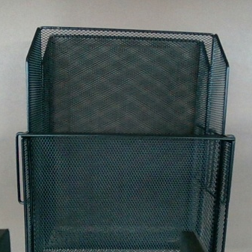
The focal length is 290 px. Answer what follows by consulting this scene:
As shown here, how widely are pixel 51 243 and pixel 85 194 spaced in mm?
94

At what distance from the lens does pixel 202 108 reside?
0.460 m

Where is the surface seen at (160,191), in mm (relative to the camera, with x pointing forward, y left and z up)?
(487, -59, -110)

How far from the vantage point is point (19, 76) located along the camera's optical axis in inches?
18.12

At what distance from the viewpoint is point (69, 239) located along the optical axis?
1.563 ft

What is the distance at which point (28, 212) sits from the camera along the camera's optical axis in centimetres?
35.0

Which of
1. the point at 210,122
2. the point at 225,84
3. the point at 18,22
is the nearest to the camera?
the point at 225,84

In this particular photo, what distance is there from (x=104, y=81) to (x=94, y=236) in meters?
0.261

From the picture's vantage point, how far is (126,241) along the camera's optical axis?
0.481m

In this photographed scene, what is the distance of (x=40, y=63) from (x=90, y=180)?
201 mm

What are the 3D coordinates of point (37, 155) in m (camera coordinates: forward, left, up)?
(0.351, 0.108, -0.036)

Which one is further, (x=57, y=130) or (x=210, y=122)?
(x=57, y=130)

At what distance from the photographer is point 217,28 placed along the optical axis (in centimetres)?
47.1

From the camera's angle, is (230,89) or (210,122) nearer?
(210,122)

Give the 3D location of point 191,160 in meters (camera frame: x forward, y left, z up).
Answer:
(0.485, -0.108, -0.059)

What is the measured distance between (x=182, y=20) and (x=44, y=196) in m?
0.349

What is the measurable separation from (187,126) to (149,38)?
0.509ft

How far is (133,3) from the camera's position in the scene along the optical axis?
45.8 cm

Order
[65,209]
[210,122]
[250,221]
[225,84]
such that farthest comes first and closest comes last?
1. [250,221]
2. [65,209]
3. [210,122]
4. [225,84]

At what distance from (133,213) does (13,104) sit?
10.59 inches

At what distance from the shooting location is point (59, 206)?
479mm

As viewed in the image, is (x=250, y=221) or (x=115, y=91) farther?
(x=250, y=221)

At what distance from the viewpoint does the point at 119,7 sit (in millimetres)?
457
